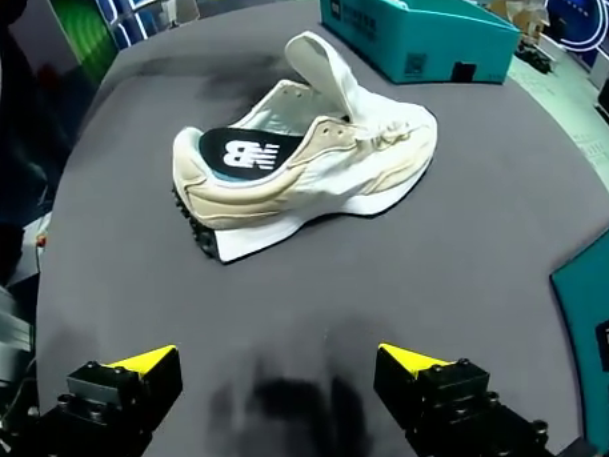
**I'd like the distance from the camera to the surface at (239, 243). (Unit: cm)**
25.5 cm

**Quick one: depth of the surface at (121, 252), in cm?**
27.6 cm

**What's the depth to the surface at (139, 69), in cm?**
55.1 cm

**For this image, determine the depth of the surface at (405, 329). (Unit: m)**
0.225 m

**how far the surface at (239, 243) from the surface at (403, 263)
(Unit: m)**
0.156 m

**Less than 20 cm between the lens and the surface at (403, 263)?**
no

